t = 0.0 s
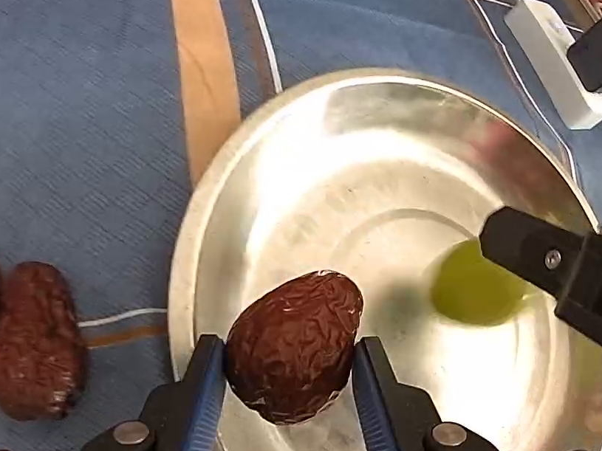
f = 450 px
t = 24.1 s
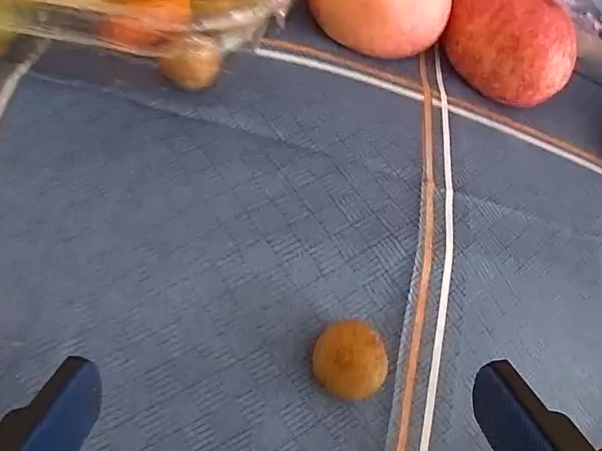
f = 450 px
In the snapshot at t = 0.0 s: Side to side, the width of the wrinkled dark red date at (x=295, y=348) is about 4.4 cm.
